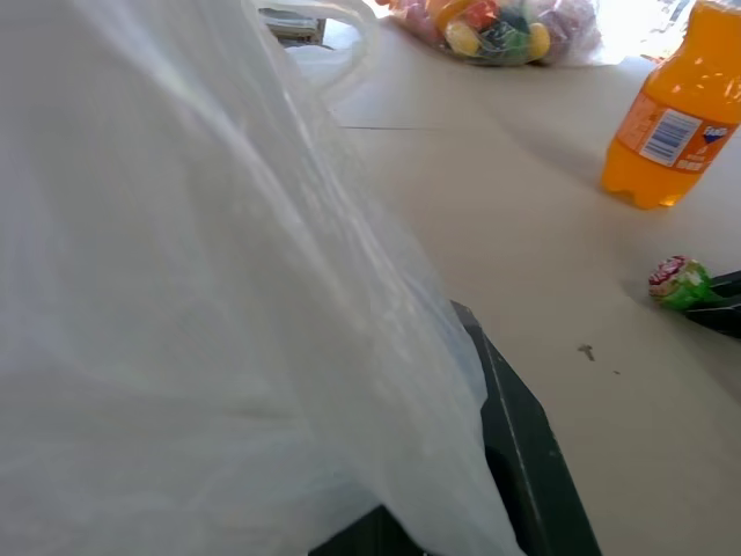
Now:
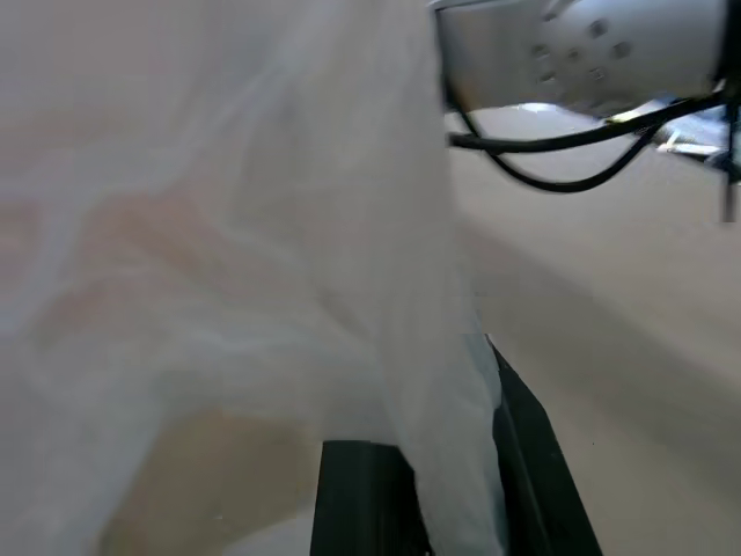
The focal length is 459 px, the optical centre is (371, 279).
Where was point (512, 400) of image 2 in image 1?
on the gripper
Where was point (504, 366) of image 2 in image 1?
on the gripper
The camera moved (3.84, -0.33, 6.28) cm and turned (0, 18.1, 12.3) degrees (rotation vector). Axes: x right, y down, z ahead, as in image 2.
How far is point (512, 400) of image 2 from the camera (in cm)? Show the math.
Match in image 1: it moves with the camera, so can't triangulate
Depth ~ 6.7 cm
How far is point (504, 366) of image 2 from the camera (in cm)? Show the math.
Match in image 1: it moves with the camera, so can't triangulate
Depth ~ 7.6 cm
